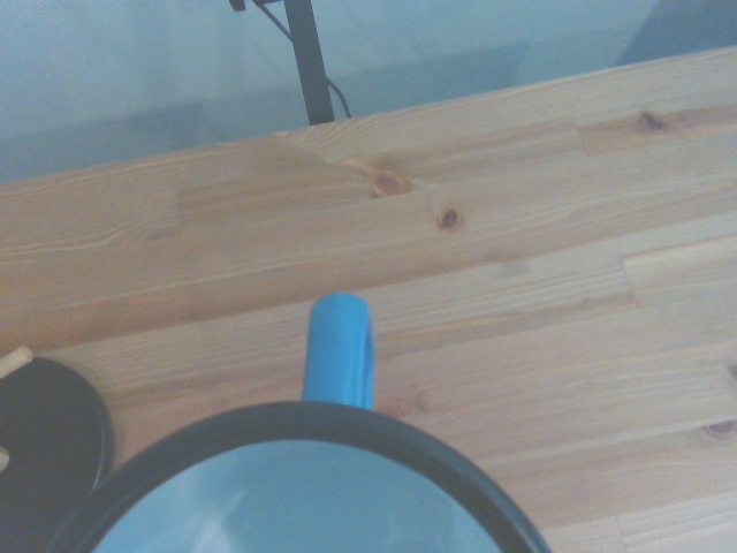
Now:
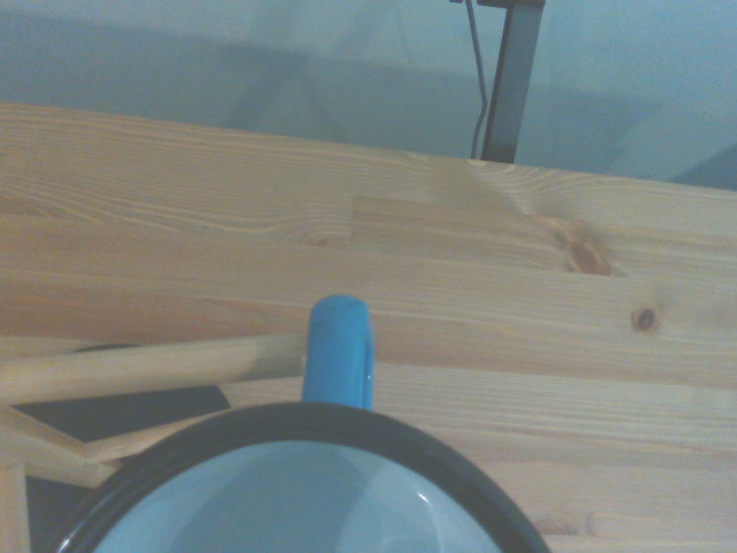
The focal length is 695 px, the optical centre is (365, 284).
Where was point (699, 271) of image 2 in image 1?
[494, 164]
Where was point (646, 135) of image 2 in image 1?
[536, 73]
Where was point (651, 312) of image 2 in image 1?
[453, 211]
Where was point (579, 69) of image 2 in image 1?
[436, 34]
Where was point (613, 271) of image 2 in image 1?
[414, 187]
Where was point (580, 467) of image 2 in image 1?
[406, 356]
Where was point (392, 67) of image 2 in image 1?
[274, 88]
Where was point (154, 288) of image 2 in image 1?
[23, 310]
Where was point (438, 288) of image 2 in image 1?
[260, 245]
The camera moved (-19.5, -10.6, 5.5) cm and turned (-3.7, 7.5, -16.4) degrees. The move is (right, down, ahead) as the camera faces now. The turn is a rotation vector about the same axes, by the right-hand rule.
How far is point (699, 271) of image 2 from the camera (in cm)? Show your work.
Same point in image 1: (494, 164)
Lens distortion: small
With the camera's turn undone = (494, 164) rotated by (3.7, -7.5, 16.4) degrees = (438, 149)
Parallax in x = 438 − 699 = -261 px
Pixels from centre = 438 − 365 = 73 px
Depth = (focal length × move right − pixels from centre × move ahead) ÷ parallax = (695 × (-19.5) − 73 × 5.5) ÷ (-261) = (-13552.5 − 401.5) ÷ (-261) = -13954 ÷ (-261) = 53.5 cm
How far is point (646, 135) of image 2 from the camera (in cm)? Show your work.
Same point in image 1: (536, 73)
Lens distortion: small
With the camera's turn undone = (536, 73) rotated by (3.7, -7.5, 16.4) degrees = (503, 74)
Parallax in x = 503 − 646 = -143 px
Pixels from centre = 503 − 365 = 138 px
Depth = (focal length × move right − pixels from centre × move ahead) ÷ parallax = (695 × (-19.5) − 138 × 5.5) ÷ (-143) = (-13552.5 − 759) ÷ (-143) = -14311.5 ÷ (-143) = 100.1 cm
